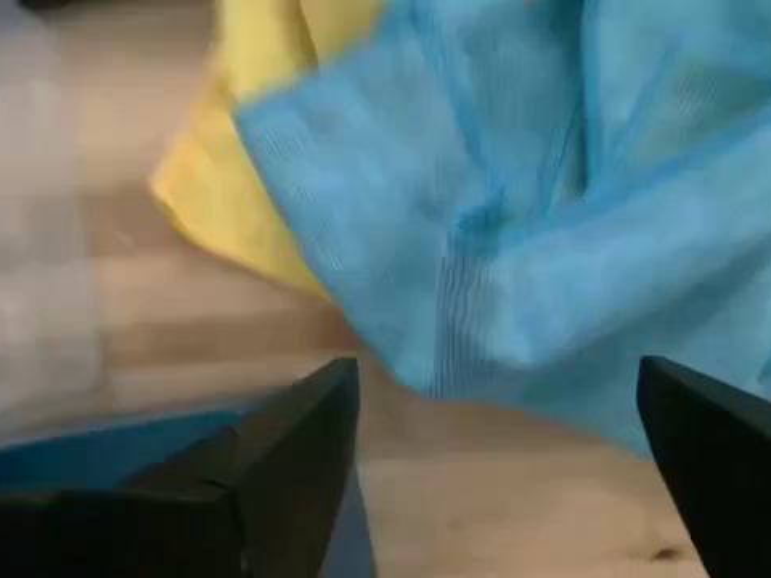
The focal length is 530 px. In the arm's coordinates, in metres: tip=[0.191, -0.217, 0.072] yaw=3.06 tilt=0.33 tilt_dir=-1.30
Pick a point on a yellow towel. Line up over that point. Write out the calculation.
Yellow towel: pixel (240, 191)
Where the gripper would land: (507, 351)
Gap right in the picture: about -0.100 m
Gap up in the picture: about 0.052 m
Picture right, in the arm's axes = (cos(yaw), sin(yaw)) = (cos(3.06), sin(3.06)) = (-0.997, 0.082)
Picture up, in the arm's axes = (-sin(yaw), cos(yaw)) = (-0.082, -0.997)
Move = gap right * picture right + gap up * picture up = -0.100 * (-0.997, 0.082) + 0.052 * (-0.082, -0.997) = (0.095, -0.060) m
Goal = tip + move = (0.191, -0.217) + (0.095, -0.060) = (0.286, -0.277) m
Distance to move = sqrt(0.095^2 + (-0.060)^2) = 0.112 m
Lined up before the move (within 0.02 m)? 0.112 >= 0.02, so no
